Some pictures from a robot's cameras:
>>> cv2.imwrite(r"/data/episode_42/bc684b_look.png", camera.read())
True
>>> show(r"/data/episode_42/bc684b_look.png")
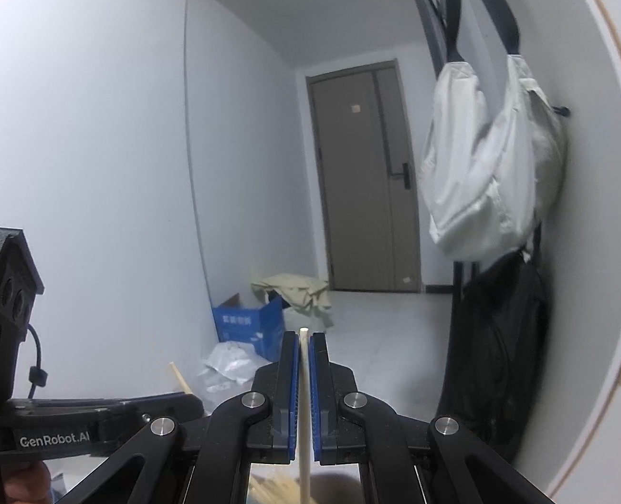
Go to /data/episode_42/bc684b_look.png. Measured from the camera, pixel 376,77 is 219 cm away.
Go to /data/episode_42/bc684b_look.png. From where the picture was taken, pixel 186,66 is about 126 cm away.
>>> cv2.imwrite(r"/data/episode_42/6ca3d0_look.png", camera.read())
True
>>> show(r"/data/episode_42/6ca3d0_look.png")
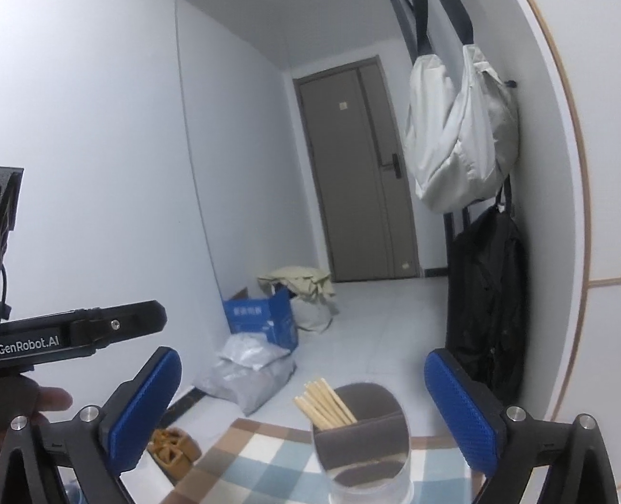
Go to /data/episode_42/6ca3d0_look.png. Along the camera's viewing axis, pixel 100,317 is 11 cm out.
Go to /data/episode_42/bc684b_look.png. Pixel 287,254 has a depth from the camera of 221 cm.
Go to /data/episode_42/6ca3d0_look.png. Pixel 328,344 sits 165 cm from the camera.
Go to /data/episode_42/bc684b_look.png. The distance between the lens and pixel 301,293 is 163 cm.
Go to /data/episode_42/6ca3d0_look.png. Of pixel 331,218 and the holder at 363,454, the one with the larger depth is pixel 331,218.
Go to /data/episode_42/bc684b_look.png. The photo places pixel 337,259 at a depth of 271 cm.
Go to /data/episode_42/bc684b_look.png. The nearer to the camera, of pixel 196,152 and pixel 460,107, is pixel 460,107.
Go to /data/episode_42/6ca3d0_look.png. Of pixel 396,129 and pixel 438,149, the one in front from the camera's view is pixel 438,149.
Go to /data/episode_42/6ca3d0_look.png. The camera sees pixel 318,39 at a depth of 233 cm.
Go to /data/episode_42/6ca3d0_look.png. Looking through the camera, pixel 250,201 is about 190 cm away.
